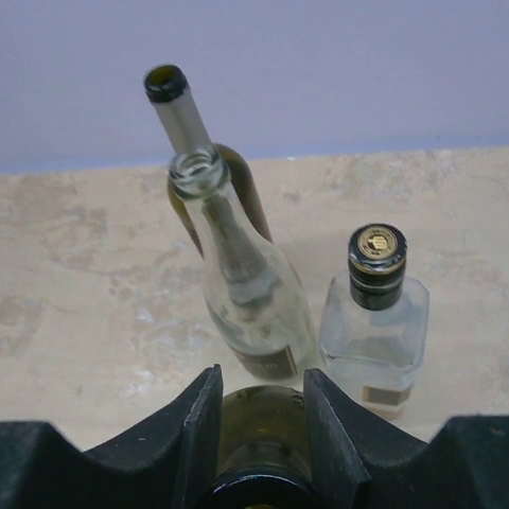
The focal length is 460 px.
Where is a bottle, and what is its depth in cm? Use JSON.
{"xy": [372, 331], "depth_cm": 27.6}
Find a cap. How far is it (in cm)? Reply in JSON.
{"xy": [167, 85], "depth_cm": 29.7}
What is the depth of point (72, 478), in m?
0.037
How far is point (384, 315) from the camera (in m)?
0.262
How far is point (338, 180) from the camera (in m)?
0.604
